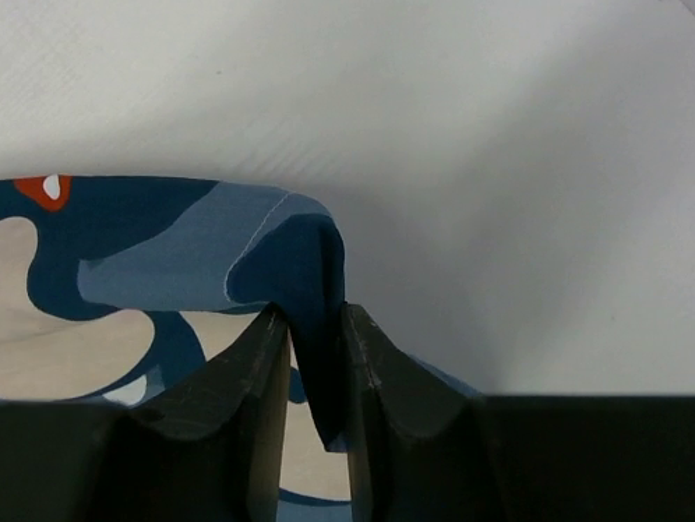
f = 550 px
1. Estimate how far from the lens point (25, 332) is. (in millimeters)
232 millimeters
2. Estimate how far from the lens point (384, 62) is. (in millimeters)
224 millimeters
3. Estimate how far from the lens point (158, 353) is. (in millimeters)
234 millimeters
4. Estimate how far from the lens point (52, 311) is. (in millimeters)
229 millimeters
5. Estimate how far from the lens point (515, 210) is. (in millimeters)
229 millimeters
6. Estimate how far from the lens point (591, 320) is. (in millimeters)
233 millimeters
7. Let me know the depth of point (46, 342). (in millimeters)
233 millimeters
